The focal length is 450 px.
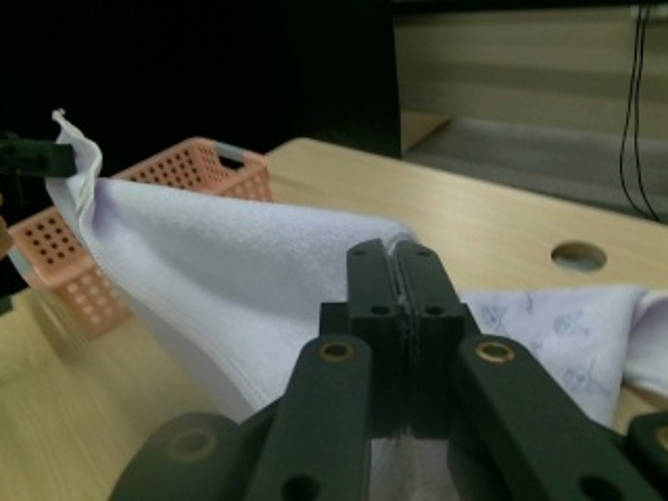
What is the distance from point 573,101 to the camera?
4.453ft

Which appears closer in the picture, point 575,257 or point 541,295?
point 541,295

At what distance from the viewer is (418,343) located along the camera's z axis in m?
0.080

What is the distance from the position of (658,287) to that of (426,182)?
301mm

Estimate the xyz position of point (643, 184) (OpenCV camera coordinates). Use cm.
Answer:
(99.3, -21.1, 141.2)

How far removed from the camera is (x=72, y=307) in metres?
0.469

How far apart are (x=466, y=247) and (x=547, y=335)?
155 mm

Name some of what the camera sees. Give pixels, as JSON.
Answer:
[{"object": "cloth", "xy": [220, 282]}]

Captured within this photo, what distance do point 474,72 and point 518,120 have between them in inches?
8.64

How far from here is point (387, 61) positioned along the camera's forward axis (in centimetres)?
144.0

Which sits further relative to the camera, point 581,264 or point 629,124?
point 629,124

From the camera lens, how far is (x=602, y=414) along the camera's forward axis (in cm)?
28.7

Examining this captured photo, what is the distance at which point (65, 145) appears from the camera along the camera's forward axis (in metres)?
0.311

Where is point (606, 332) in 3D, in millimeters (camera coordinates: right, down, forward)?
(197, 60, 320)

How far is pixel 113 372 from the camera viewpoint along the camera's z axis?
0.451m

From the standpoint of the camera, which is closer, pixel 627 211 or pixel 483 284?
pixel 483 284

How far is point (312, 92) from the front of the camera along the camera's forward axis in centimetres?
133.2

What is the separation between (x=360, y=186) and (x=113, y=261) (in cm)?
44.8
